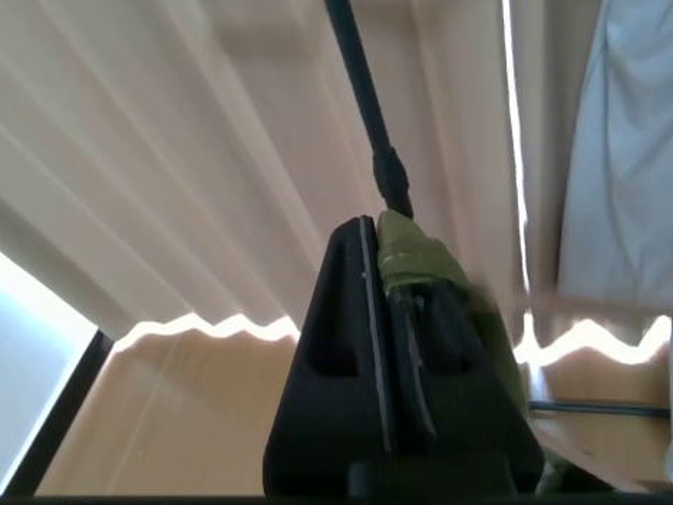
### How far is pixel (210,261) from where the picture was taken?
120.0 cm.

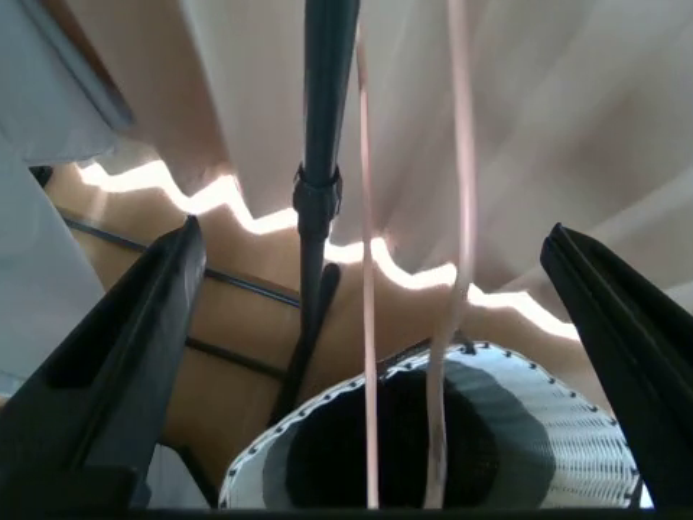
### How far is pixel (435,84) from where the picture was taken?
52.8 cm.

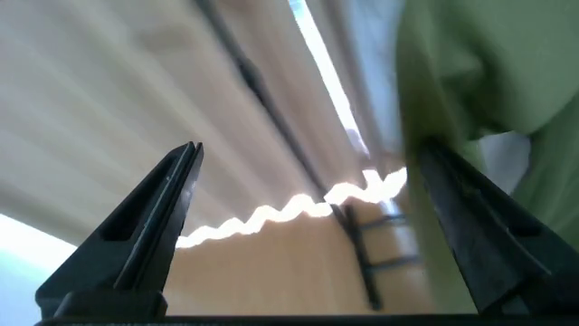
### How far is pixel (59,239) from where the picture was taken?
128.7 cm.

